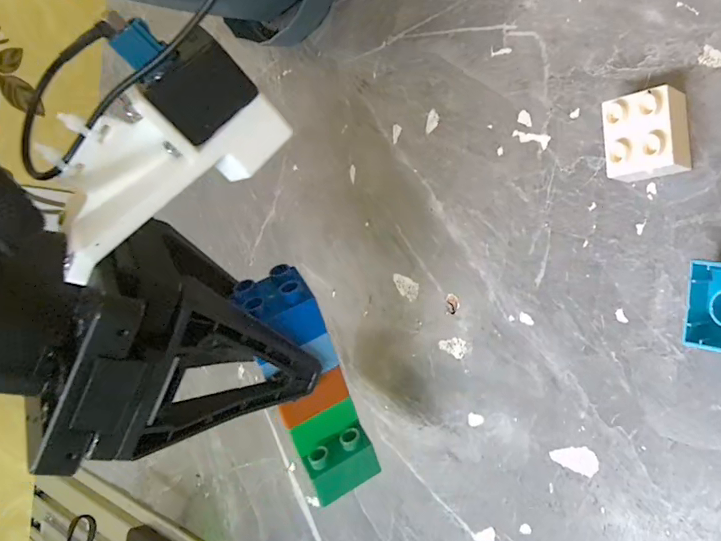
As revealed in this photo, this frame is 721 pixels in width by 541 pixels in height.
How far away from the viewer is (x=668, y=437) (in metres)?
0.270

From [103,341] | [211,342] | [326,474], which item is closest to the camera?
[103,341]

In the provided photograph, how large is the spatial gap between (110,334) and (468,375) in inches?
6.82

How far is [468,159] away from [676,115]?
0.125 meters

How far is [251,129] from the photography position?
0.964 feet

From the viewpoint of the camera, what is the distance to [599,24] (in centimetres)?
29.9

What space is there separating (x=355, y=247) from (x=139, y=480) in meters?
0.308

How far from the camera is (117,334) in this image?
0.258 m

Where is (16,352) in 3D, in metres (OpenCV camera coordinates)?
(-0.109, 0.024, 0.266)

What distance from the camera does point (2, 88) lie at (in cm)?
71.6

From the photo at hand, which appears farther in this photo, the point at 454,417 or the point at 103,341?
the point at 454,417

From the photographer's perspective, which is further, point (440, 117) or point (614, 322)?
point (440, 117)

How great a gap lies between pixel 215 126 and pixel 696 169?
196 millimetres

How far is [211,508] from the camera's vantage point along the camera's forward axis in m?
0.540

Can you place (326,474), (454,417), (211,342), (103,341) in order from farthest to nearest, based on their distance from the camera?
1. (454,417)
2. (326,474)
3. (211,342)
4. (103,341)

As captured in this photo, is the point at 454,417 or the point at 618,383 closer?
the point at 618,383

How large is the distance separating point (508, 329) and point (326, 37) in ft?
0.751

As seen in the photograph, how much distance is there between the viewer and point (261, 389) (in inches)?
12.43

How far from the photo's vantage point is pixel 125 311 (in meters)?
0.257

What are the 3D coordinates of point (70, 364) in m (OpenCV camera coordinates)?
(-0.093, 0.029, 0.266)

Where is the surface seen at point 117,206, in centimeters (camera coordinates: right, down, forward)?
(-7.5, -2.1, 25.1)

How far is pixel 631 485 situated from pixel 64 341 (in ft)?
0.745

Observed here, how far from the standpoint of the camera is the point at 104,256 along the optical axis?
0.255m
